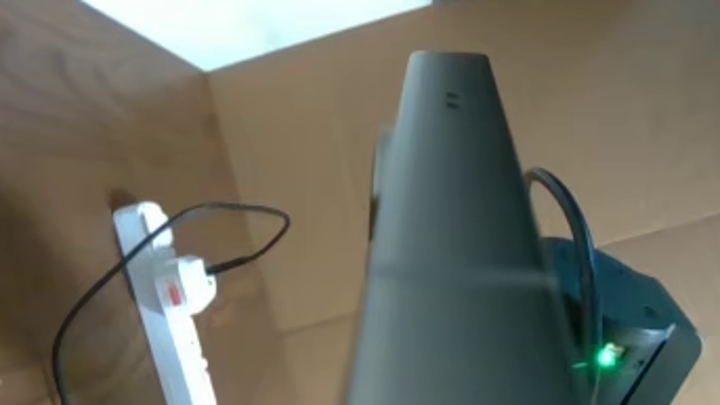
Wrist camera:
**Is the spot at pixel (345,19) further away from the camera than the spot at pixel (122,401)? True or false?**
true

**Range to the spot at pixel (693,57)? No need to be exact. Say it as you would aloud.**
ninety-four centimetres

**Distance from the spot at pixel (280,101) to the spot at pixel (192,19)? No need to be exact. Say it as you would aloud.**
twenty-three centimetres

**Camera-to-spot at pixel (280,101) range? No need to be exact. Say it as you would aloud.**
one hundred three centimetres

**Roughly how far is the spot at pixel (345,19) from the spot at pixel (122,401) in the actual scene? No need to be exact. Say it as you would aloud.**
sixty-two centimetres

